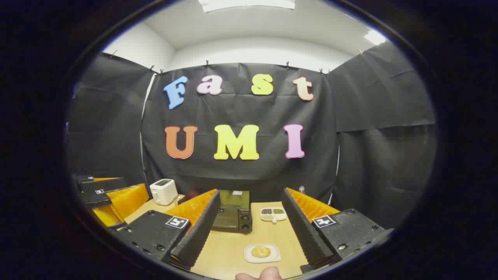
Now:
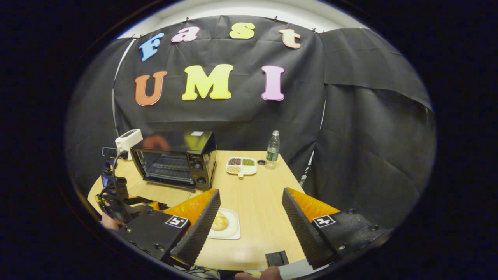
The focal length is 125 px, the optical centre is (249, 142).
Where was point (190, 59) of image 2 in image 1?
[218, 116]
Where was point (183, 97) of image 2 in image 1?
[215, 156]
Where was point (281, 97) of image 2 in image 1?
[302, 154]
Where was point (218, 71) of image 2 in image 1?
[246, 132]
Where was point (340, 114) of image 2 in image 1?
[352, 159]
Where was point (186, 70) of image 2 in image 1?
[216, 128]
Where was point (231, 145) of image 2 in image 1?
[261, 198]
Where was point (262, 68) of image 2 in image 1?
[284, 128]
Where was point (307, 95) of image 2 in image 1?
[323, 147]
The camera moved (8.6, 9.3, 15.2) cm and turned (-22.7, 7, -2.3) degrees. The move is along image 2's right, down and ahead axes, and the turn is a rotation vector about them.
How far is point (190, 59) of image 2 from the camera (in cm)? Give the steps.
In image 1: (218, 116)
Lens distortion: too large to triangulate
Depth by eye ~ 62.5 cm
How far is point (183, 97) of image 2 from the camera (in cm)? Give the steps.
In image 1: (215, 156)
Lens distortion: too large to triangulate
Depth by eye ~ 72.5 cm
